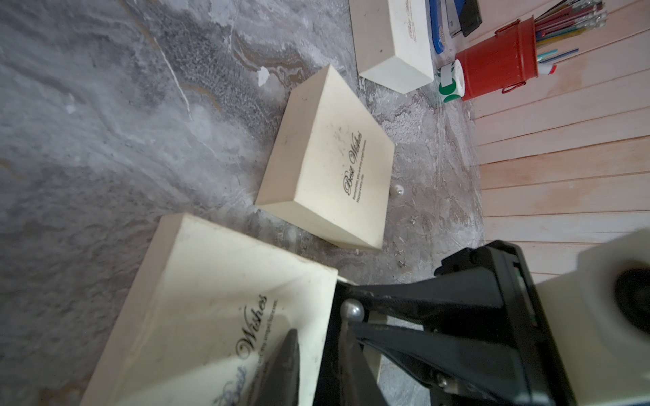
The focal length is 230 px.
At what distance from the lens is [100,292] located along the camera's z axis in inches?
3.22

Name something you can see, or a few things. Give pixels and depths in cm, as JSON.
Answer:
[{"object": "grey marbled worktop", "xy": [105, 123], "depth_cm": 8.5}]

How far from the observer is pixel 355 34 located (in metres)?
0.201

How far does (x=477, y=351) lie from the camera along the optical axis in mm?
108

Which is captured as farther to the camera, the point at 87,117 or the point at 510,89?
the point at 510,89

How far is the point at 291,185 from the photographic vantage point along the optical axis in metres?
0.107

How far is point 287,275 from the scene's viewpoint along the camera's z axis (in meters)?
0.097

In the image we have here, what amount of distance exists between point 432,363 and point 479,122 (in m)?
0.680

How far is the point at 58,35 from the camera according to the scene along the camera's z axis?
0.078 m

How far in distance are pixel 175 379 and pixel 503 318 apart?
0.145 metres

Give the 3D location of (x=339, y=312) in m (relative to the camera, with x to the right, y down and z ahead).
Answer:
(0.012, 0.057, 0.132)

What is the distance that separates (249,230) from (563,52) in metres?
0.573

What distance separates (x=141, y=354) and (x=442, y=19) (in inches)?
20.23

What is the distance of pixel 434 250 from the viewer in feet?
1.023

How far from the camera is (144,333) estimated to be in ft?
0.206

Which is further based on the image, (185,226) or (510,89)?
(510,89)

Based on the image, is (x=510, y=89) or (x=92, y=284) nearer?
(x=92, y=284)

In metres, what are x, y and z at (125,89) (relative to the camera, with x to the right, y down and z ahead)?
(-0.077, -0.044, 0.090)
